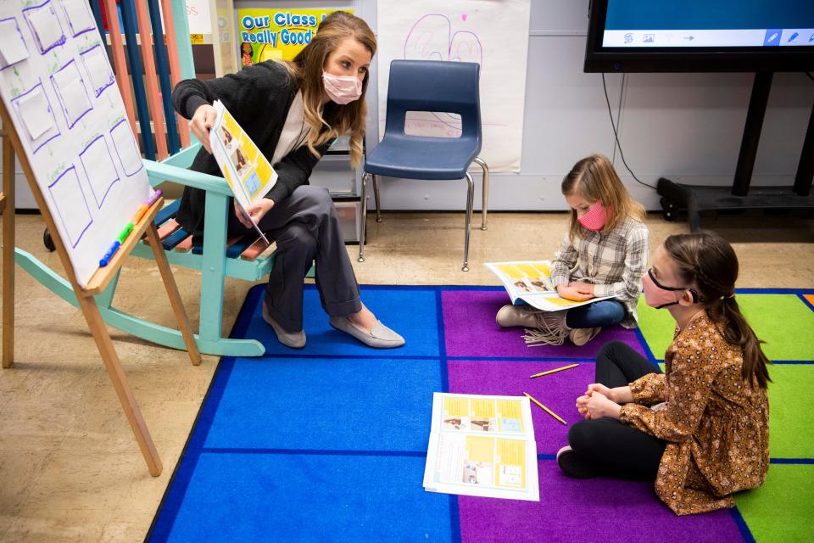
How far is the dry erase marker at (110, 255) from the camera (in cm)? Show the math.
Edges: (119, 241), (99, 267)
Real span across the line of sight ≈ 7.9 cm
Span in the image = √((119 - 99)² + (267 - 241)²) = 33 px
Focal length ≈ 660 px
Depth = focal length · real span / span in the image = 660 · 7.9 / 33 = 158.0 cm
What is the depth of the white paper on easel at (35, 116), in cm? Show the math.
Edges: (27, 93), (44, 134)
Real span across the line of sight ≈ 8.9 cm
Span in the image = √((44 - 27)² + (134 - 93)²) = 44 px
Depth = focal length · real span / span in the image = 660 · 8.9 / 44 = 133.5 cm
